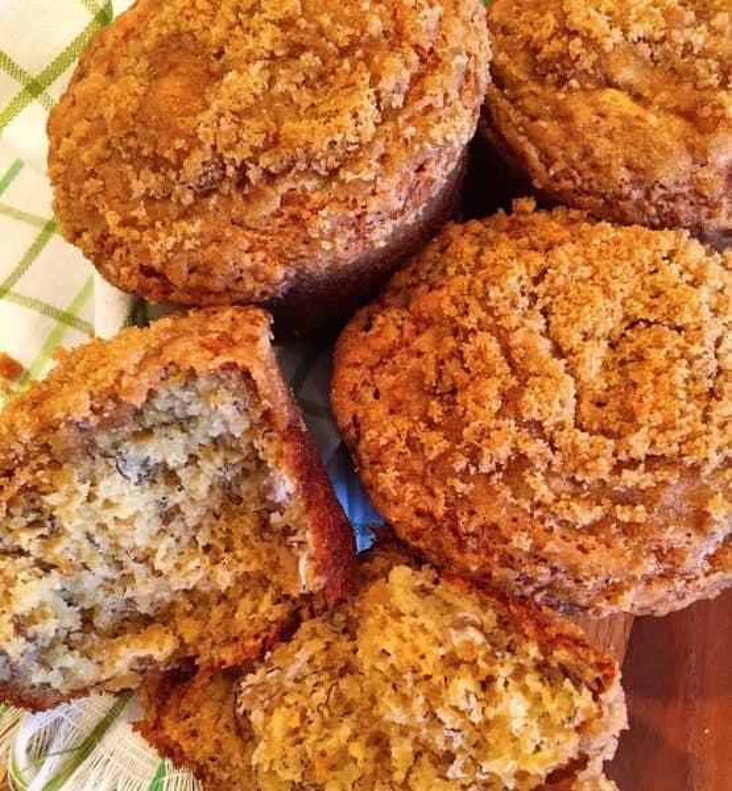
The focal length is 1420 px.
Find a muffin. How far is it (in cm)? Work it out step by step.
Position in the image: (402, 695)
Opposite edges: (145, 715), (616, 683)
Apparent span = √((616 - 145)² + (715 - 683)²) = 472 px
Actual span ≈ 8.3 cm
Distance = focal length · actual span / apparent span = 1420 · 8.3 / 472 = 25.0 cm
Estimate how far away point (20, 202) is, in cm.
31.2
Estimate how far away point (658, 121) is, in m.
0.260
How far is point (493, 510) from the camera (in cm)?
24.8
